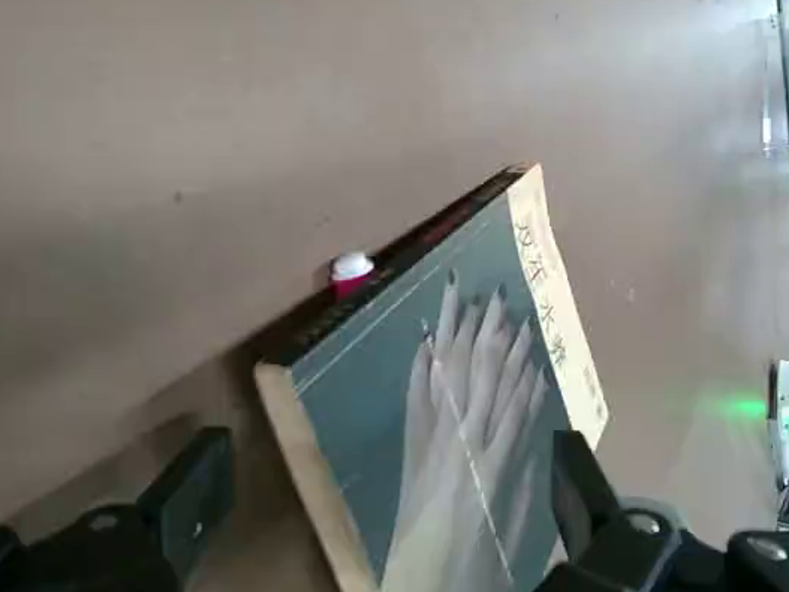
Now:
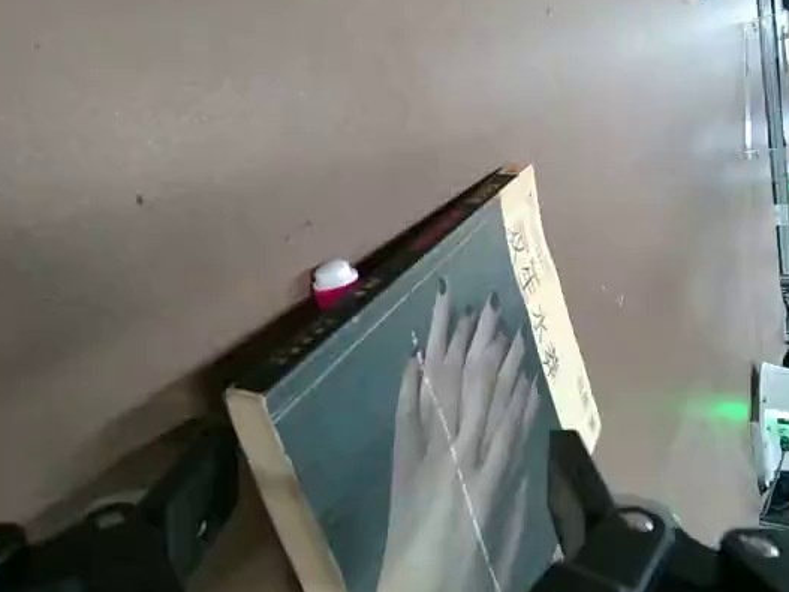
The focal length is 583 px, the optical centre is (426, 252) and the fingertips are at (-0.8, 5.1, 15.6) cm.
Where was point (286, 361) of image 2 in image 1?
[308, 340]
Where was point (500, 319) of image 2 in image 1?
[508, 310]
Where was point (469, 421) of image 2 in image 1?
[477, 403]
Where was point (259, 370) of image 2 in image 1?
[284, 348]
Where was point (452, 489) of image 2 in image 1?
[460, 465]
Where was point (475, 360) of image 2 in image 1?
[483, 346]
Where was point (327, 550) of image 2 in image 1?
[346, 513]
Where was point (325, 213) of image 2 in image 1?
[343, 209]
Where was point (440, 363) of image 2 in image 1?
[449, 347]
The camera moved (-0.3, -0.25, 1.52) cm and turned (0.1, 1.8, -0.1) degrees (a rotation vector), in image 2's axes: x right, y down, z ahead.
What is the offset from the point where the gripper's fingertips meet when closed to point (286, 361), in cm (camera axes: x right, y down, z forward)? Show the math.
Same point in image 1: (308, 340)
Lens distortion: small
With the camera's turn undone = (308, 340) rotated by (-0.1, -1.8, 0.1) degrees = (289, 341)
Shift in y = 341 - 361 = -20 px
Pixels from centre = 341 - 252 = 89 px
Depth = (focal length * move down - pixels from centre * move ahead) / shift = (583 * (-0.25) - 89 * 1.52) / (-20) = (-145.75 - 135.28) / (-20) = -281.03 / (-20) = 14.1 cm
Right of the camera = (x - centre x) * depth / focal length = (286 - 426) * 14.1 / 583 = -3.4 cm
Down from the camera = (y - centre y) * depth / focal length = (361 - 252) * 14.1 / 583 = 2.6 cm
Offset = (right, down, depth) - fingertips = (-3.4, 2.6, 14.1) - (-0.8, 5.1, 15.6) = (-2.6, -2.5, -1.5) cm
Is that point where the fingertips would close? no
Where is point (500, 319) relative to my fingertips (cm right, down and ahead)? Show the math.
Same point in image 1: (508, 310)
Lens distortion: small
With the camera's turn undone = (508, 310) rotated by (-0.1, -1.8, 0.1) degrees = (489, 311)
Shift in x = 489 - 500 = -11 px
Pixels from centre = 489 - 426 = 63 px
Depth = (focal length * move right - pixels from centre * move ahead) / shift = (583 * (-0.3) - 63 * 1.52) / (-11) = (-174.9 - 95.76) / (-11) = -270.66 / (-11) = 24.6 cm
Right of the camera = (x - centre x) * depth / focal length = (500 - 426) * 24.6 / 583 = 3.1 cm
Down from the camera = (y - centre y) * depth / focal length = (319 - 252) * 24.6 / 583 = 2.8 cm
Offset = (right, down, depth) - fingertips = (3.1, 2.8, 24.6) - (-0.8, 5.1, 15.6) = (3.9, -2.3, 9.0) cm
Is that point where the fingertips would close? no
